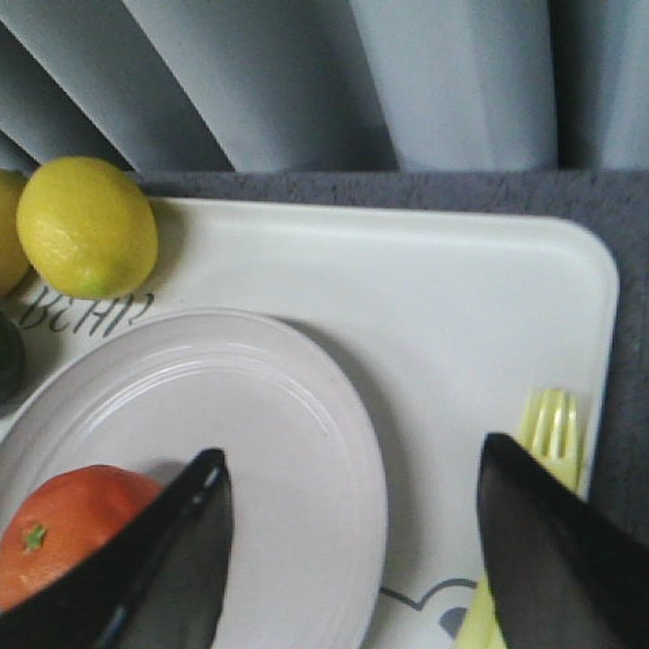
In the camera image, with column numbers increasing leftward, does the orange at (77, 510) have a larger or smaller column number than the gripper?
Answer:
larger
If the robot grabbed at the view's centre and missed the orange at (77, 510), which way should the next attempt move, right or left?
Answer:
left
